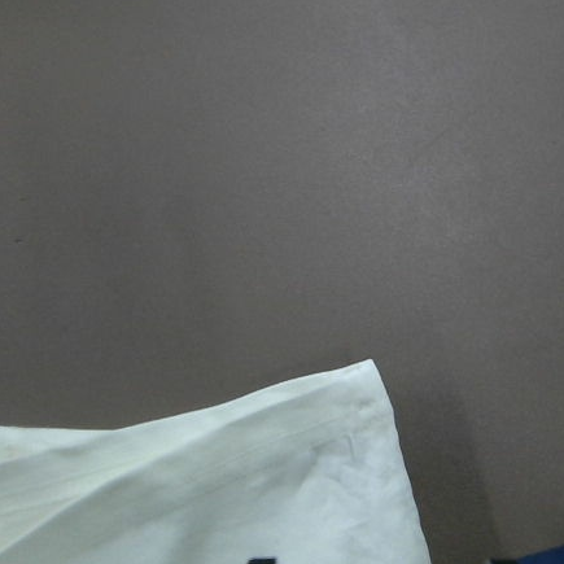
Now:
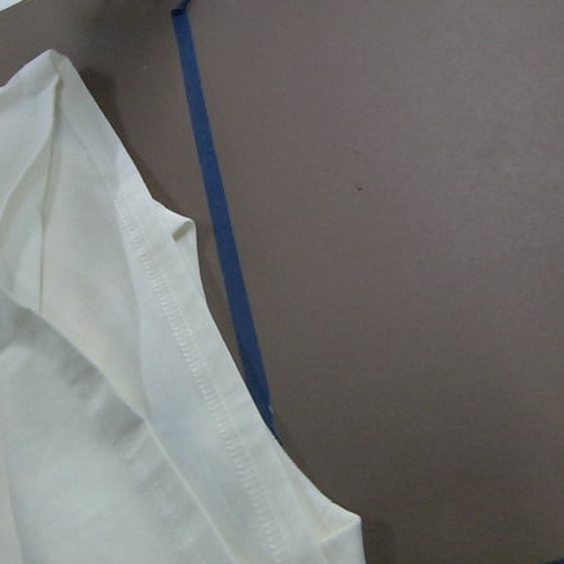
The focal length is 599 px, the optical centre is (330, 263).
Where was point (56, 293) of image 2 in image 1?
out of view
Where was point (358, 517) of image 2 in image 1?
out of view
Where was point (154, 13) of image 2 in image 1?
out of view
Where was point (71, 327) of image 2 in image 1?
out of view
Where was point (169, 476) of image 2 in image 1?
out of view
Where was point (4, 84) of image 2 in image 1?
out of view
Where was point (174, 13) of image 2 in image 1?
out of view
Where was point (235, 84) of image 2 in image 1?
out of view
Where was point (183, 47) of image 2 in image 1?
out of view
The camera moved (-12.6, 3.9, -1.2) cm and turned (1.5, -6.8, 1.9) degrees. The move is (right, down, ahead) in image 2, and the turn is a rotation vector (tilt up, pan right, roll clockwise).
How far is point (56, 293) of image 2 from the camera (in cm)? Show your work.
Same point in image 1: out of view, so can't triangulate
Depth by eye ≈ 31.9 cm
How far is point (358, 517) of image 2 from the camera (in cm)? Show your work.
Same point in image 1: out of view, so can't triangulate
Depth by eye ≈ 24.7 cm
